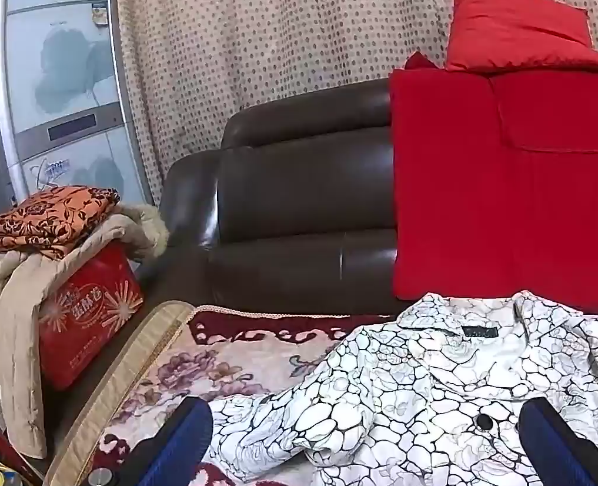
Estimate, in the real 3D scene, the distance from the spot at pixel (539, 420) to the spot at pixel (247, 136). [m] 0.917
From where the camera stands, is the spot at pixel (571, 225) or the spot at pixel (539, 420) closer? spot at pixel (539, 420)
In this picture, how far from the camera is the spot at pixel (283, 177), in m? 0.841
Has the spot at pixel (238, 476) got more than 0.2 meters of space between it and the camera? Yes.
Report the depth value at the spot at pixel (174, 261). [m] 0.906
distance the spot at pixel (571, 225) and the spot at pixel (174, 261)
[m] 0.911
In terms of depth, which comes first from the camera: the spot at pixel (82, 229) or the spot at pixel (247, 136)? spot at pixel (82, 229)
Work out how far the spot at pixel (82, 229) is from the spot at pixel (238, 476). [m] 0.491
